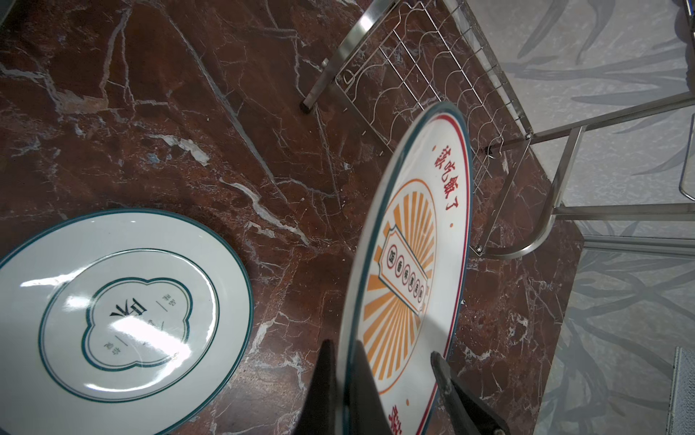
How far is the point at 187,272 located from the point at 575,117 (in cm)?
75.4

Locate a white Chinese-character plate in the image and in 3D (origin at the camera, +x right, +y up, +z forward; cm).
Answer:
[112, 313], at (-21.6, -8.3, 22.5)

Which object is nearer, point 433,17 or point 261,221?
point 261,221

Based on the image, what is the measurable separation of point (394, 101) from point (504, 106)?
31.6 centimetres

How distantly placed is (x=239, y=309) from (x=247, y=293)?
1.8cm

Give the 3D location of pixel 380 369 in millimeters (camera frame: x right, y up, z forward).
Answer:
(19, -78, 132)

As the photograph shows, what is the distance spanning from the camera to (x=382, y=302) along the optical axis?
0.13 meters

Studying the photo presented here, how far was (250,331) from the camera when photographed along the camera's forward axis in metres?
0.26

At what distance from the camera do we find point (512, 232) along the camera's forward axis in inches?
21.63

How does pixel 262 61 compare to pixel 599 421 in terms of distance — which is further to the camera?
pixel 599 421

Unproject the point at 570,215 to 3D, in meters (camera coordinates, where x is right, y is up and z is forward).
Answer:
(0.280, 0.002, 0.303)

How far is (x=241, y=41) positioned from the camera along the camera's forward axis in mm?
284

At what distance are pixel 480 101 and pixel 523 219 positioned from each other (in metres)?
0.28

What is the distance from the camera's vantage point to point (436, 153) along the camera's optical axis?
0.479 feet

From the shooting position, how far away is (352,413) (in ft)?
0.20

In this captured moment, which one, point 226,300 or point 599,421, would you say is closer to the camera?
point 226,300

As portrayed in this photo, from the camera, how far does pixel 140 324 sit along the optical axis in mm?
235

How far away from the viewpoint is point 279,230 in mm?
304
